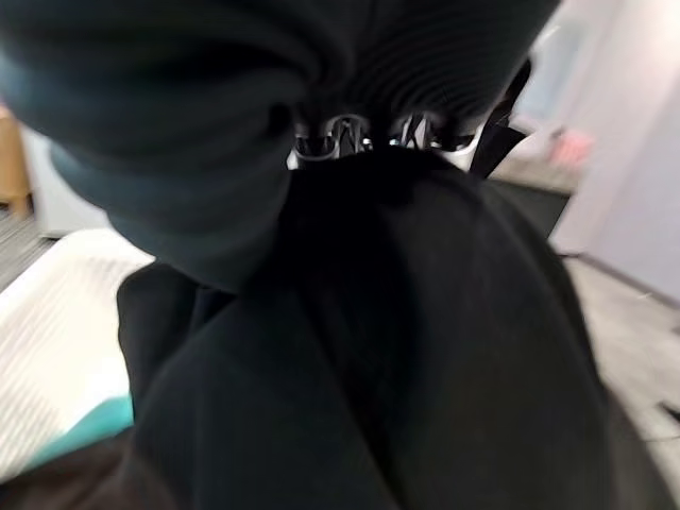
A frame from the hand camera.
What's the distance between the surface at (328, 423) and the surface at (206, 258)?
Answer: I'd say 4.5 cm.
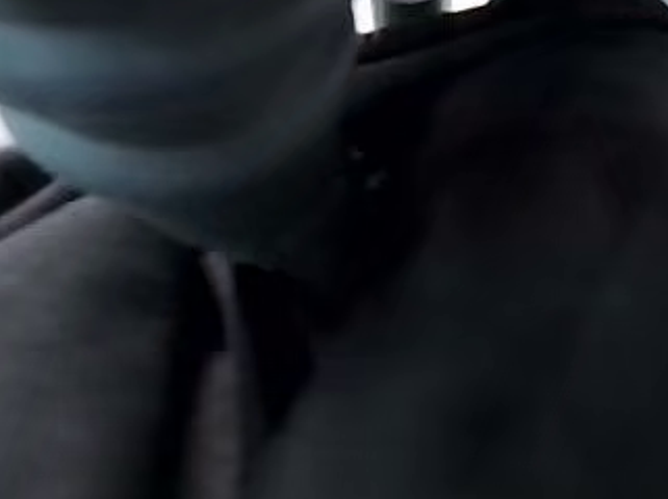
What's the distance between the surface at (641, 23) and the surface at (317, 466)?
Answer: I'd say 7.6 cm.
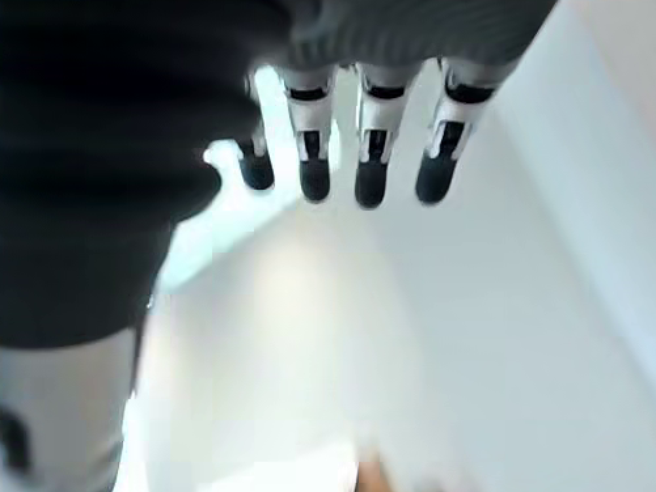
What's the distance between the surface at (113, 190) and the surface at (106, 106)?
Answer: I'd say 1.3 cm.
